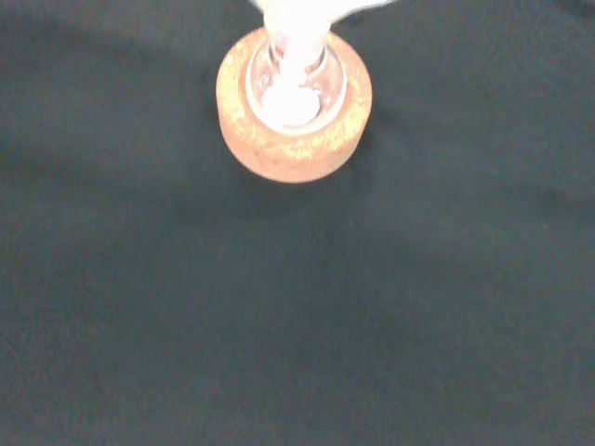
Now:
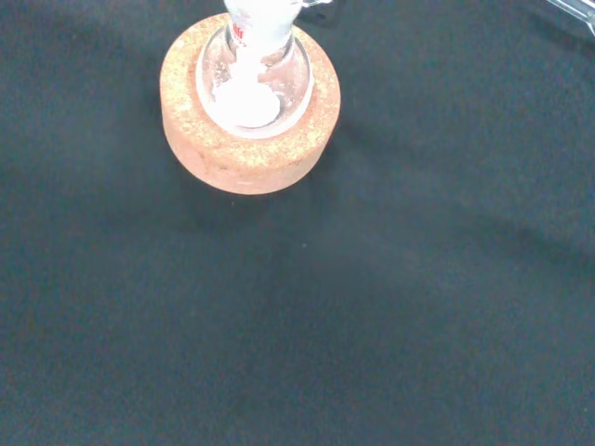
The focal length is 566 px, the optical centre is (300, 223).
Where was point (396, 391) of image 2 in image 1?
[439, 342]
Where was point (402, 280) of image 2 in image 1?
[438, 246]
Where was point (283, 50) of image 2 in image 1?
[318, 60]
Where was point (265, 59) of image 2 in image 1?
[304, 68]
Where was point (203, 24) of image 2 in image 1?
[247, 40]
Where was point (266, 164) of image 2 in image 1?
[311, 156]
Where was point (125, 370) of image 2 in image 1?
[211, 336]
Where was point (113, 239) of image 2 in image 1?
[190, 229]
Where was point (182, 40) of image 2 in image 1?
[231, 56]
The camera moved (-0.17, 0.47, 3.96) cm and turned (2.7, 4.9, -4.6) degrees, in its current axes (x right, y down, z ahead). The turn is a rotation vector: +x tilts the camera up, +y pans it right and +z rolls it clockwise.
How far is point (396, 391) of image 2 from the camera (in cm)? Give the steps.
In image 1: (439, 342)
Lens distortion: small
Without the rotation = (439, 342) rotated by (-2.7, -4.9, 4.6) degrees = (379, 377)
Disparity in x = 379 - 396 = -17 px
Pixels from centre = 379 - 300 = 79 px
Depth = (focal length * move right - pixels from centre * move ahead) / disparity = (566 * (-0.17) - 79 * 3.96) / (-17) = (-96.22 - 312.84) / (-17) = -409.06 / (-17) = 24.1 cm
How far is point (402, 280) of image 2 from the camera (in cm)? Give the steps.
In image 1: (438, 246)
Lens distortion: small
Without the rotation = (438, 246) rotated by (-2.7, -4.9, 4.6) degrees = (385, 281)
Disparity in x = 385 - 402 = -17 px
Pixels from centre = 385 - 300 = 85 px
Depth = (focal length * move right - pixels from centre * move ahead) / disparity = (566 * (-0.17) - 85 * 3.96) / (-17) = (-96.22 - 336.6) / (-17) = -432.82 / (-17) = 25.5 cm
